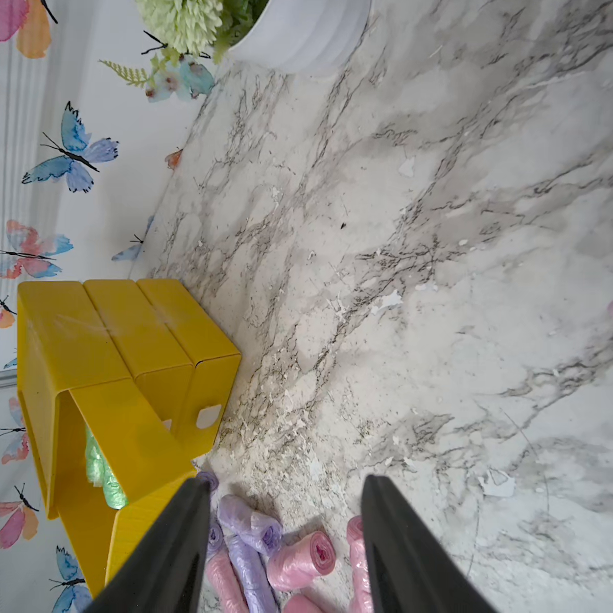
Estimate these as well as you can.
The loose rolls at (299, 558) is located 35.2 cm from the end effector's fingertips.
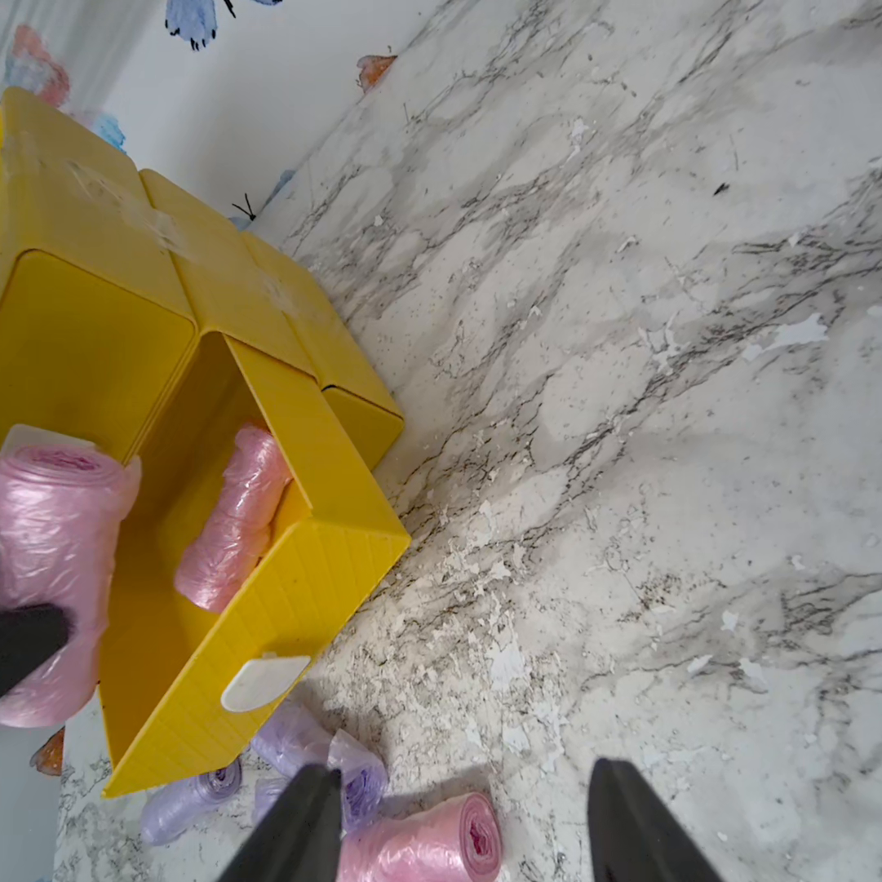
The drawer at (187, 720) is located 21.3 cm from the end effector's fingertips.
